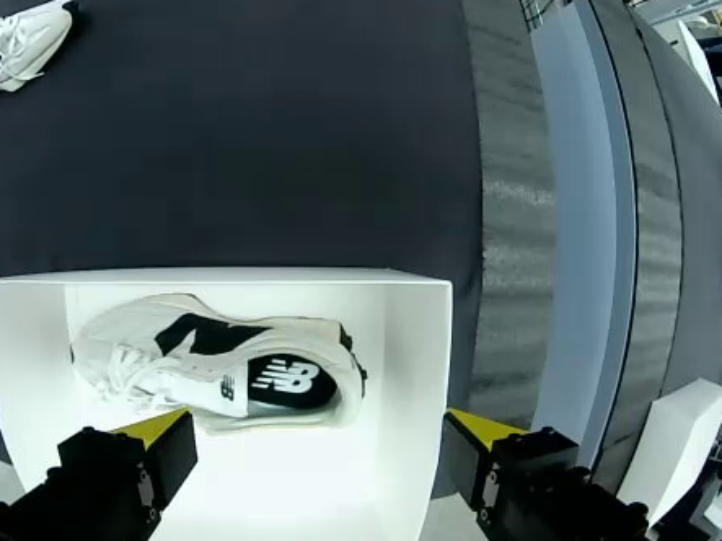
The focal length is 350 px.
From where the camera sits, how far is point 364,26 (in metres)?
0.34

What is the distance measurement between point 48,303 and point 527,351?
0.58m

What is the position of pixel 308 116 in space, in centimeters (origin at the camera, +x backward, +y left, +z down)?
(-33.6, 5.1, -16.4)

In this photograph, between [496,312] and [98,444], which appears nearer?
[98,444]

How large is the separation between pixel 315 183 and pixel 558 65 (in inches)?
18.73

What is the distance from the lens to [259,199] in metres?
0.33

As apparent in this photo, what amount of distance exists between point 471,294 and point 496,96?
25.8 cm

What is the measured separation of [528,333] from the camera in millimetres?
415

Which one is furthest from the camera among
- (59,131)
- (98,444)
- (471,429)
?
(59,131)

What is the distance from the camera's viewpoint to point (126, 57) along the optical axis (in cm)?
28.2

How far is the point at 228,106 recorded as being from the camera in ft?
1.04

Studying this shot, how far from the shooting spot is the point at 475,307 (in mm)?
390

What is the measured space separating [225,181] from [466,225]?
0.876 feet

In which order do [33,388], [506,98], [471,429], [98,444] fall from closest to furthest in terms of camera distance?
[98,444] → [471,429] → [33,388] → [506,98]

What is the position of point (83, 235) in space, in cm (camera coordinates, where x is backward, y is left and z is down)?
(-28.6, 30.0, -4.3)

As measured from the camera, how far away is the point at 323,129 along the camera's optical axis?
1.117 feet

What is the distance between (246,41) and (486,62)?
305 mm

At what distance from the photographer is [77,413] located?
0.28 metres

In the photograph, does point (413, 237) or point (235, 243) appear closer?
point (235, 243)

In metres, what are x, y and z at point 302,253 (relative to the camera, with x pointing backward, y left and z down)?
(-0.342, 0.059, -0.017)

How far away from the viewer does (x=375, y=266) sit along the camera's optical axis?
1.180ft

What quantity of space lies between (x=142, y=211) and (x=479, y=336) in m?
0.41
